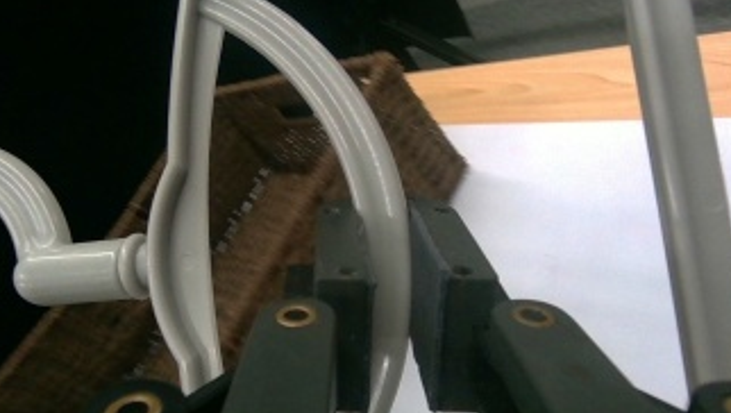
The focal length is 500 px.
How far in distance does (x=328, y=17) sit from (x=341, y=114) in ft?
4.26

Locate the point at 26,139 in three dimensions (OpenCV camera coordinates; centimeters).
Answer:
(-50.7, -10.0, 70.6)

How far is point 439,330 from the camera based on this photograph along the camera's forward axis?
7.6cm

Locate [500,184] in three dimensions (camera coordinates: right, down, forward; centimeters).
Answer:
(10.0, -1.6, 37.5)

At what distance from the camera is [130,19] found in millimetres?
794

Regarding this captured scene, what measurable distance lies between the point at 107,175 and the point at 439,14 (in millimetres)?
983

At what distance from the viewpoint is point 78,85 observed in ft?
2.46

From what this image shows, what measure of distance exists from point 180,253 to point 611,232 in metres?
0.28

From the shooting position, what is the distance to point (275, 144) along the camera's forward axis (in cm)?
52.9

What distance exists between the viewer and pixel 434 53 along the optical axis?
4.729 ft

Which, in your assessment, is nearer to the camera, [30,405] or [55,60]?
[30,405]

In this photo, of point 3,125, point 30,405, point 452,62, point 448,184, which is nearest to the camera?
point 448,184

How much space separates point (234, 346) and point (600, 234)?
8.91 inches

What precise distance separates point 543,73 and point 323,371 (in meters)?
0.45

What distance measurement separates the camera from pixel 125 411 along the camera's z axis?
5.5 cm

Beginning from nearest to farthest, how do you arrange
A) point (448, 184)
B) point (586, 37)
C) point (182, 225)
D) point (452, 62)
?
point (182, 225)
point (448, 184)
point (586, 37)
point (452, 62)

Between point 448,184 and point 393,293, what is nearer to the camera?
point 393,293

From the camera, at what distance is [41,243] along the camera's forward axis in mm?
84

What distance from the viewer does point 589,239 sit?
31.1cm

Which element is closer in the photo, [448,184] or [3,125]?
[448,184]

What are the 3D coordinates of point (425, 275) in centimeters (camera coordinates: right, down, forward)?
(1.0, 1.2, 8.4)

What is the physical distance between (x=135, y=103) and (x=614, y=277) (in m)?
0.77

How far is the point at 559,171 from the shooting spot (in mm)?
352
